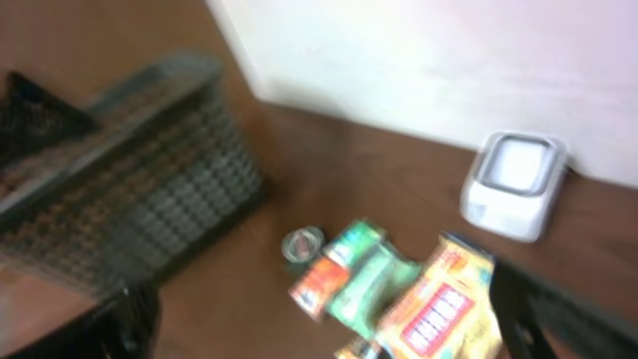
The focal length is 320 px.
the teal packet at (362,235) lateral position vs fingertips ... Right 6.6 cm
the snack bag at (326,277) fingertip range ... 36.8 cm
remaining gripper advance to the teal packet at (362,235) ... 32.9 cm
